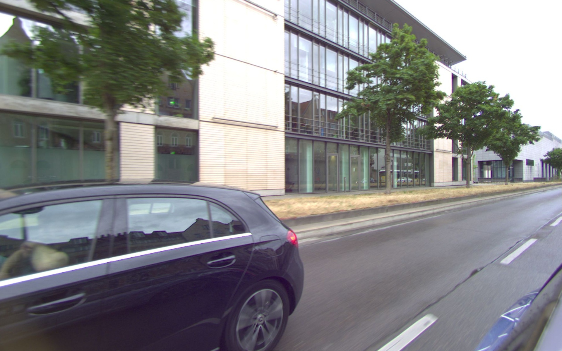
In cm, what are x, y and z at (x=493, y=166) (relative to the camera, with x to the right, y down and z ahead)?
(4840, -114, 6519)

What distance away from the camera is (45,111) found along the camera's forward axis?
11109 mm

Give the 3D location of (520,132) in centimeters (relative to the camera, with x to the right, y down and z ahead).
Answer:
(3102, -481, 3708)

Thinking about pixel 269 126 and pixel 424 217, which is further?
pixel 269 126

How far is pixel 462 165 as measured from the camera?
4041 cm

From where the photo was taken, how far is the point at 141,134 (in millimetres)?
13329

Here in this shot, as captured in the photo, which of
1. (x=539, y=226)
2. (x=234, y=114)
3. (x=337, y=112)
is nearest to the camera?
(x=539, y=226)

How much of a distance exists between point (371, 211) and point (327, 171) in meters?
13.3

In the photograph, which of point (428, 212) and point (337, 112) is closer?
point (428, 212)

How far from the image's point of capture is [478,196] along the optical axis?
1603 cm

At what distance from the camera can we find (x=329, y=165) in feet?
87.8

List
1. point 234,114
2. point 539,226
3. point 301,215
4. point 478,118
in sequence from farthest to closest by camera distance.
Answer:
point 478,118 > point 234,114 > point 539,226 > point 301,215

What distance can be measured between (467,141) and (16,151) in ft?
111

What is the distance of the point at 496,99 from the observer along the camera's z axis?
2515cm

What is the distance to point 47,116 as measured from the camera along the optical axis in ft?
37.8

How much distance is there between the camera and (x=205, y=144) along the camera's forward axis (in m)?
15.4

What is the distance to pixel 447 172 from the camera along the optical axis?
36704 millimetres

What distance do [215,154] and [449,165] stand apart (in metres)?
33.2

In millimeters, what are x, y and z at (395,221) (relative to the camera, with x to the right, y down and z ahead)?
(3663, 1470, 9031)

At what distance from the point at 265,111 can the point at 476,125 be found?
19439 millimetres

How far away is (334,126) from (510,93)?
15.1 m

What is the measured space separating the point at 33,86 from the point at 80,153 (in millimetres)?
2817

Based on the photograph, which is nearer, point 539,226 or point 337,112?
point 539,226
